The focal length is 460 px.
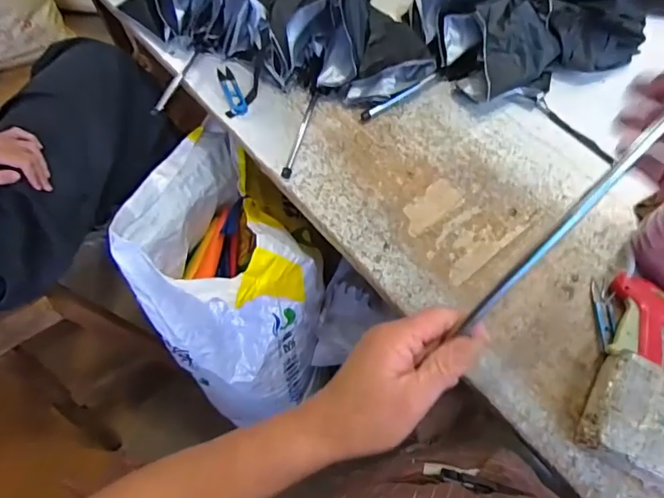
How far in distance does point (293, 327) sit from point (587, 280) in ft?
1.70

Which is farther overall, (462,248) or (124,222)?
(124,222)

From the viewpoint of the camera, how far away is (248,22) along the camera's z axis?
0.81 meters

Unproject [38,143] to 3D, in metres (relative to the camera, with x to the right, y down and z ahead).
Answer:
(-0.442, -0.159, 0.799)

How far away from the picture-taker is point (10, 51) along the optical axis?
217.5 cm

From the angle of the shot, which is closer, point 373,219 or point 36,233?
point 373,219

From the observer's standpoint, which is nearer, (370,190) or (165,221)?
(370,190)

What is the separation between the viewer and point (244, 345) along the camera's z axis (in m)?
0.87

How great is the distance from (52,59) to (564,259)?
0.93 m

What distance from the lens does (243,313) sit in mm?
846

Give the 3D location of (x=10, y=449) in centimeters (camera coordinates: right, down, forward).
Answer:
(-82.8, 53.1, 132.2)

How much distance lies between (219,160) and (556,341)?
0.69 m

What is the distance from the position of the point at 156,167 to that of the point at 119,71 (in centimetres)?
27.1

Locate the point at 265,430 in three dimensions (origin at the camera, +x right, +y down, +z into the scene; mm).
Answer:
(-40, 113, 289)

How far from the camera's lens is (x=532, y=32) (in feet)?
2.40

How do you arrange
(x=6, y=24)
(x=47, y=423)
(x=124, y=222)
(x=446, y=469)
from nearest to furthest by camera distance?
(x=446, y=469)
(x=124, y=222)
(x=47, y=423)
(x=6, y=24)

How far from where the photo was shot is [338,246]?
0.66m

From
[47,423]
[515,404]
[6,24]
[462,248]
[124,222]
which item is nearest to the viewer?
[515,404]

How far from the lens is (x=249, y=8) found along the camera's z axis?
0.79 metres

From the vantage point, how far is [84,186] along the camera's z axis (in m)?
0.85

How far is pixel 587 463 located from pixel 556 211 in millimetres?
356

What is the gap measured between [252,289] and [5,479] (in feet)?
3.54

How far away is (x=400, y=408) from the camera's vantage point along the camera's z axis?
0.26 m
